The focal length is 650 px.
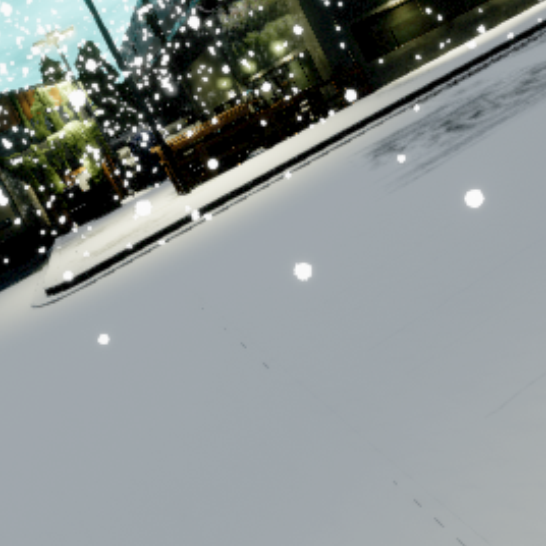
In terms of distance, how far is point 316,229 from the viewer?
921 cm

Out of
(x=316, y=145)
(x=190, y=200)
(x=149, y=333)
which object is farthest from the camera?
(x=190, y=200)

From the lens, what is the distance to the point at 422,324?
16.3 feet

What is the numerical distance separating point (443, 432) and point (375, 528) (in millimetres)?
678

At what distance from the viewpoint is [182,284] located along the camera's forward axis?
10068 millimetres

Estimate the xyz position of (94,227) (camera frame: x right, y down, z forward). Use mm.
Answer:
(-6942, -1890, 25073)

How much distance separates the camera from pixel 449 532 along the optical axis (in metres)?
3.10

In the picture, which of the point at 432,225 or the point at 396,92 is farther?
the point at 396,92

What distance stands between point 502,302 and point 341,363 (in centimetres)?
123

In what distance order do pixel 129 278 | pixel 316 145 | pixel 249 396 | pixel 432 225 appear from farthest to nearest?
pixel 316 145
pixel 129 278
pixel 432 225
pixel 249 396

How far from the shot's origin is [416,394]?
4179 millimetres

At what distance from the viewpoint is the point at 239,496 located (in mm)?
4133

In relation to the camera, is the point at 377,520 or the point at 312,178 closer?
the point at 377,520

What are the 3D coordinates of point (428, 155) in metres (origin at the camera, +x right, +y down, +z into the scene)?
(2.41, -1.87, 10.07)

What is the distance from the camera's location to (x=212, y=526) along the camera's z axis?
13.1ft

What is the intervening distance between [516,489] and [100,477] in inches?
128

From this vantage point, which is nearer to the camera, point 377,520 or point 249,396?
point 377,520

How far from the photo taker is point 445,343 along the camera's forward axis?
458 cm

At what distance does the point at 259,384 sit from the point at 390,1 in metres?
20.9

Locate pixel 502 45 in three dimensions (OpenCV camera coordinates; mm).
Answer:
(6170, -6170, 17050)

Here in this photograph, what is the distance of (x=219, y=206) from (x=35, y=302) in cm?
477

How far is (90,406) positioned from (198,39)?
103 feet

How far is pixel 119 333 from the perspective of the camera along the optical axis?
914 cm
